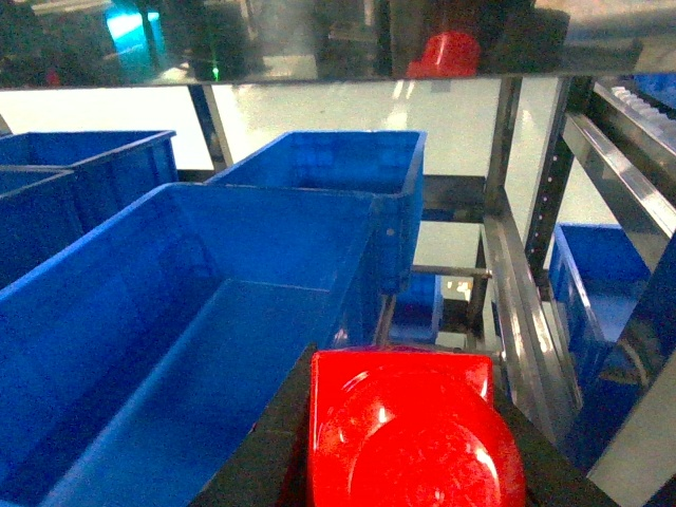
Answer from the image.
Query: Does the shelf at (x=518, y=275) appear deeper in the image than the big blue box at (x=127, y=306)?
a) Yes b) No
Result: a
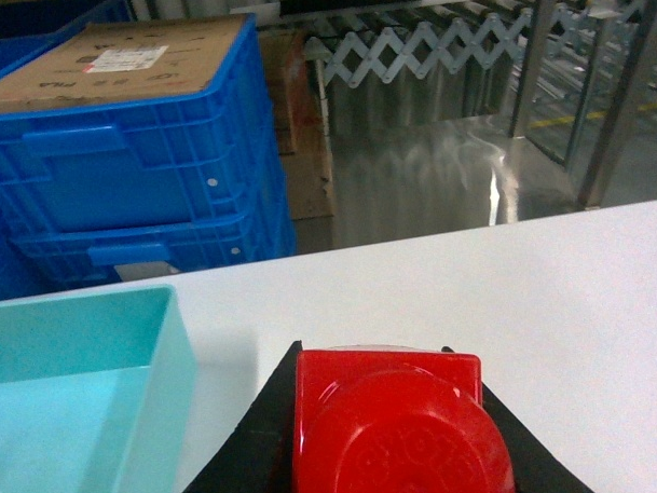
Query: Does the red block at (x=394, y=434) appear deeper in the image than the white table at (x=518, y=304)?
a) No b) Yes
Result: a
